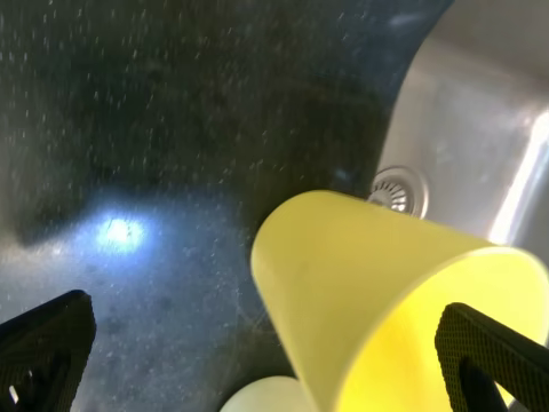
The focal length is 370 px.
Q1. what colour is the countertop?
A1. The countertop is dark, close to black, with light speckles.

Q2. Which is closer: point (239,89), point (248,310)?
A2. Point (239,89) is in front.

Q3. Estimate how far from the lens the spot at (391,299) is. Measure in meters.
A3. Its depth is about 0.093 m.

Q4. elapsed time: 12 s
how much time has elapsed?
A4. 12 seconds have elapsed.

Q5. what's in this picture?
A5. A wrist camera view of a yellow cup lying on its side on a dark speckled countertop, next to a metal sink with a drain, with black gripper fingers at the lower edges.

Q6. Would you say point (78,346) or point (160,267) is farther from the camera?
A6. Point (160,267), I'd say.

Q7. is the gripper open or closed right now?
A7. The gripper is open, with its two fingers well apart.

